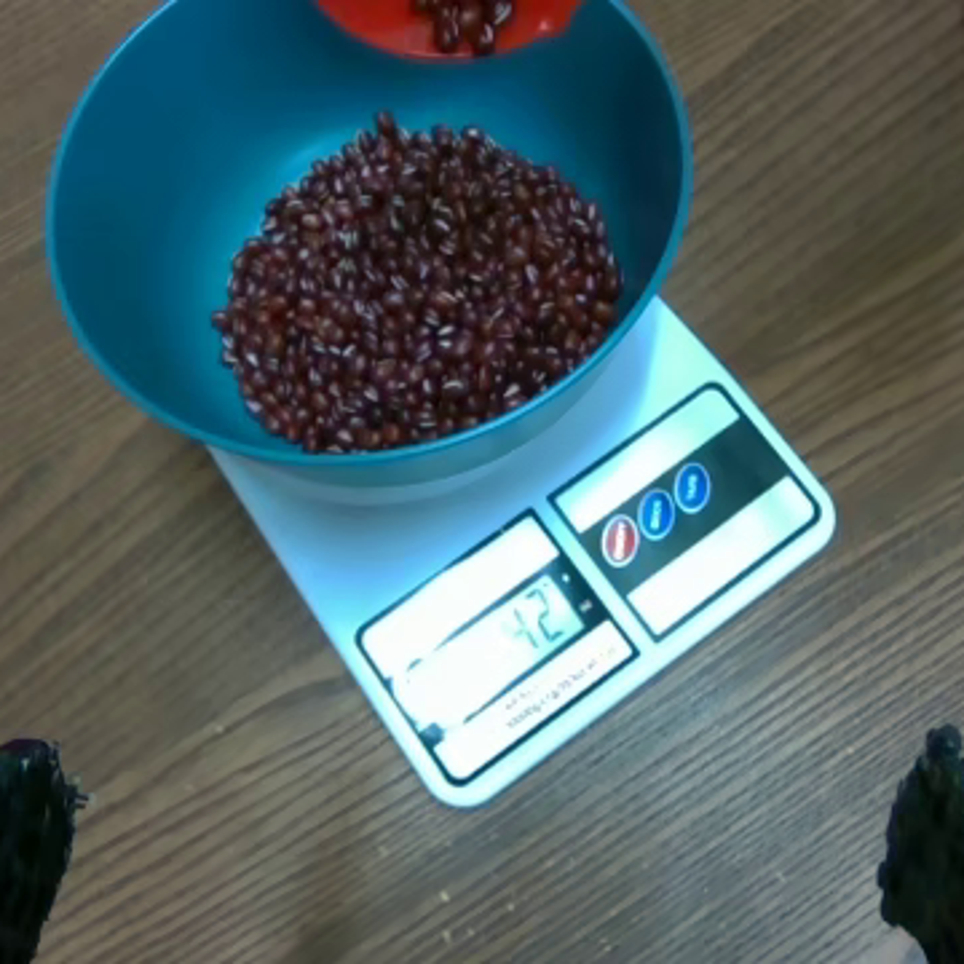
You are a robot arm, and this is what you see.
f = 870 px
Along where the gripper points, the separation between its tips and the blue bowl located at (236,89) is 9 in.
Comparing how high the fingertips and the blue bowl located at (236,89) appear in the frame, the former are lower.
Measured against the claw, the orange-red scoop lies left.
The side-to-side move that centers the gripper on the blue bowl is 3 in to the left.
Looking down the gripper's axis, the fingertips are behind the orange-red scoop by 7 in.
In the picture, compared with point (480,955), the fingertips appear higher.
